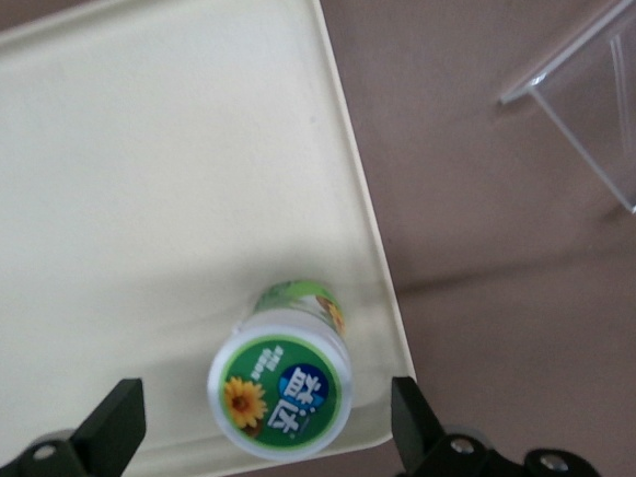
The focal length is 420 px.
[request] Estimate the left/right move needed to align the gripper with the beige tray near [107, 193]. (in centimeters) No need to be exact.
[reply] Left 10 cm
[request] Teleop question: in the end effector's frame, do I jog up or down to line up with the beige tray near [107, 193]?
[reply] Up
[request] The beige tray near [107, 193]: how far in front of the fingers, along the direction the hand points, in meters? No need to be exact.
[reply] 0.09 m
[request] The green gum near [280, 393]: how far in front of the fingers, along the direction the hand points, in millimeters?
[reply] 6 mm
